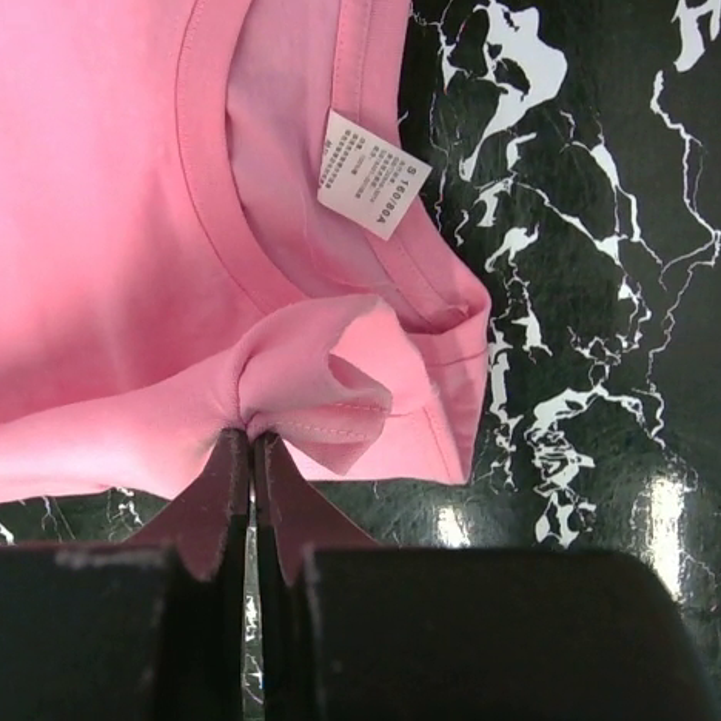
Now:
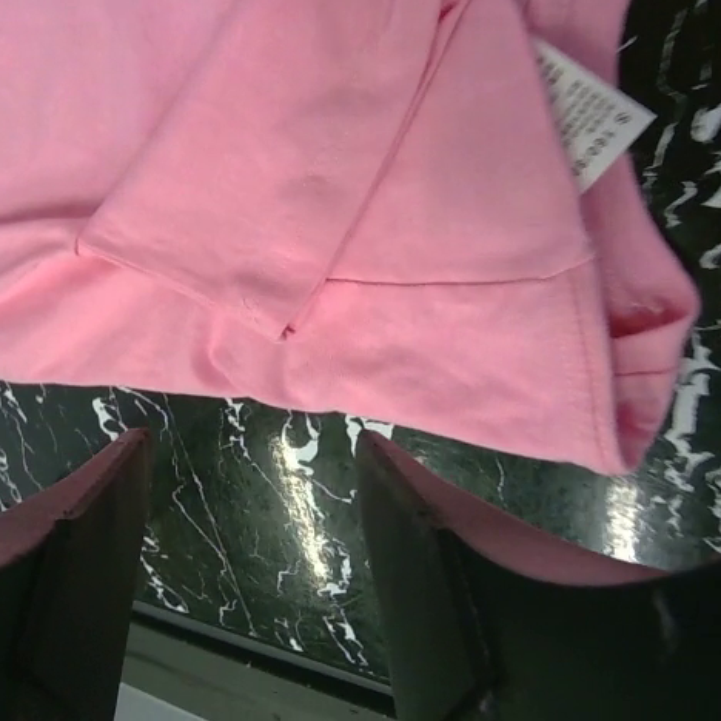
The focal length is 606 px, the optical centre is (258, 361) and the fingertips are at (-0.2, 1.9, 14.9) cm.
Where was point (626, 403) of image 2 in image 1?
[453, 390]
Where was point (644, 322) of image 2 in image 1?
[457, 320]
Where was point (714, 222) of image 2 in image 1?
[486, 237]
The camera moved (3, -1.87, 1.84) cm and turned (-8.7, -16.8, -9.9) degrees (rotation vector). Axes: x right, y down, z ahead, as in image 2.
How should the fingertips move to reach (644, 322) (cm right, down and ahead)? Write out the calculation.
Match in image 1: (457, 320)
Lens distortion: too large to triangulate
Estimated depth ≈ 18.2 cm
Right of the camera ≈ 11.8 cm
Down from the camera ≈ -1.2 cm
Offset = (right, down, depth) − fingertips = (11.8, -1.2, 18.2) − (-0.2, 1.9, 14.9) = (12.0, -3.1, 3.3) cm
Would closing now pinch that exact spot? no
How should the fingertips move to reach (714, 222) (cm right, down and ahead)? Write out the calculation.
Match in image 1: (486, 237)
Lens distortion: too large to triangulate
Estimated depth ≈ 16.8 cm
Right of the camera ≈ 12.8 cm
Down from the camera ≈ -3.9 cm
Offset = (right, down, depth) − fingertips = (12.8, -3.9, 16.8) − (-0.2, 1.9, 14.9) = (13.0, -5.8, 1.9) cm
Would closing now pinch that exact spot? no
